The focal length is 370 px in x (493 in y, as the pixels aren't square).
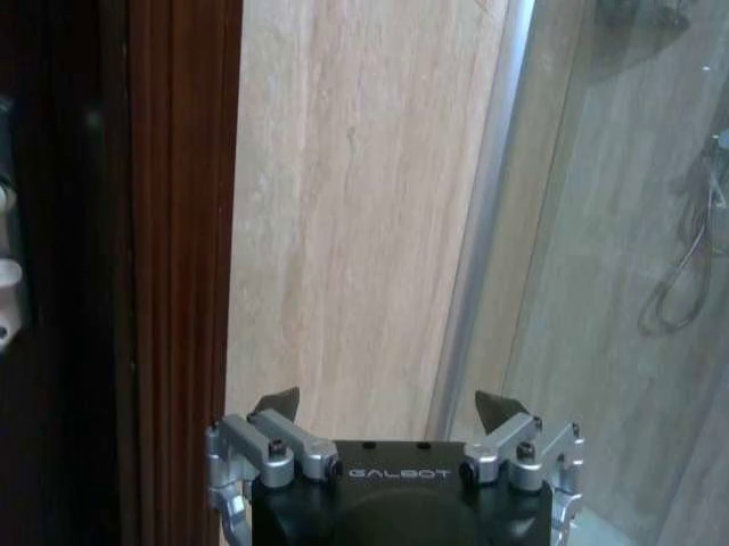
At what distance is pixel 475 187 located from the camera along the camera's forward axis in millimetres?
674

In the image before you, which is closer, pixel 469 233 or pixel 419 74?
pixel 419 74

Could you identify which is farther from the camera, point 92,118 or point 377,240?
point 377,240

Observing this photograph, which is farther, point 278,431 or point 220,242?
point 220,242

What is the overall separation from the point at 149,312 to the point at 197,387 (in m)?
0.063

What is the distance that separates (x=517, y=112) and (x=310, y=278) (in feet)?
1.481

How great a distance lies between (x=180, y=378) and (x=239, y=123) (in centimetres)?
15.9

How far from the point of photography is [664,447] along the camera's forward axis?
0.569m

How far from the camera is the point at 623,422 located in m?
0.601

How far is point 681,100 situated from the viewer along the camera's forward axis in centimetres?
53.1

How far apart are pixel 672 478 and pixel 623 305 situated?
0.673 ft

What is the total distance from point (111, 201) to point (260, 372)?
0.593 feet

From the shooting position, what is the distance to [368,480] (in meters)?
0.132

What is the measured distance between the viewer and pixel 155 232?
25.9 cm

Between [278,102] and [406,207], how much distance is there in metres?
0.242

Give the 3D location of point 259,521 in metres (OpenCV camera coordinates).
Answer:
(-0.036, 0.061, 0.124)

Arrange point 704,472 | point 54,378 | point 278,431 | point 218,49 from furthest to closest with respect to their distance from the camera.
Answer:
point 704,472, point 54,378, point 218,49, point 278,431

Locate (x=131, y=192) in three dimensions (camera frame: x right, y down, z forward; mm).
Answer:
(-161, -44, 254)

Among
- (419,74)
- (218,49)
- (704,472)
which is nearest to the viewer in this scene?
(218,49)

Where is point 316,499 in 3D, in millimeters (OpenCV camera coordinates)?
(-18, 56, 125)

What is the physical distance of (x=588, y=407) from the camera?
24.82 inches

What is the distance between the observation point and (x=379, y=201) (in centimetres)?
47.2

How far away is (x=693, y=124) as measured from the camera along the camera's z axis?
0.526 metres
